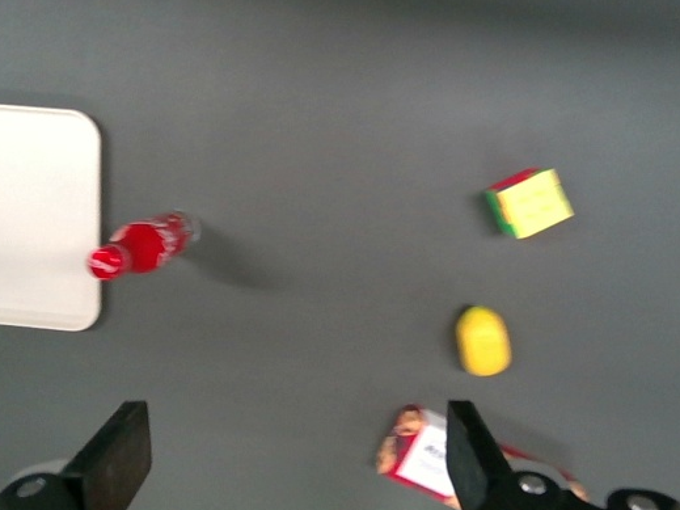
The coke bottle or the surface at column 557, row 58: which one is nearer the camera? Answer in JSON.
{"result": "coke bottle"}

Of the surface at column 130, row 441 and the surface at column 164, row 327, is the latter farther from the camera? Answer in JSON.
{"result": true}

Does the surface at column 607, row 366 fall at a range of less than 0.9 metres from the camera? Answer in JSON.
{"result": true}

